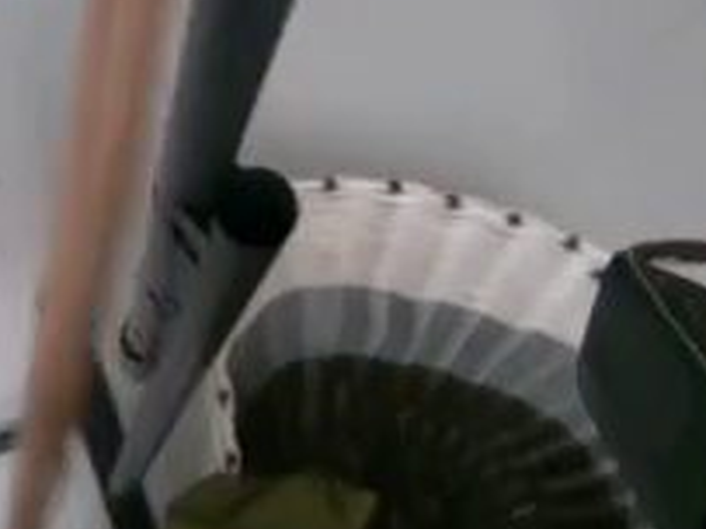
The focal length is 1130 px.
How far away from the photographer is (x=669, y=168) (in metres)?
1.247

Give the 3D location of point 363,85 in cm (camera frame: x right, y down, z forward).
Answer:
(0.3, -18.2, 119.2)

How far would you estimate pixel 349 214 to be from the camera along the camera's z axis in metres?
0.682

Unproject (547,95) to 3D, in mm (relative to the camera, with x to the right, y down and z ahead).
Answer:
(188, -171, 1240)

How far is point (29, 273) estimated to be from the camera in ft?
3.438

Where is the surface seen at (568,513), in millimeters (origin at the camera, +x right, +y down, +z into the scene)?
(170, 206, 981)

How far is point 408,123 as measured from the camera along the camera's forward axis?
1193 millimetres

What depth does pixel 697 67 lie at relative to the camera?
128.9 cm

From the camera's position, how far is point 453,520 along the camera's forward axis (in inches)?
41.26

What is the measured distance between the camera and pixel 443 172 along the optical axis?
119.0cm

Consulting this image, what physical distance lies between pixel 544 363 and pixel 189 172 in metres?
0.578

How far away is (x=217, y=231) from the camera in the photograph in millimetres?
321

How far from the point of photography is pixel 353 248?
28.73 inches

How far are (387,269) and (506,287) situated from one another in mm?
73
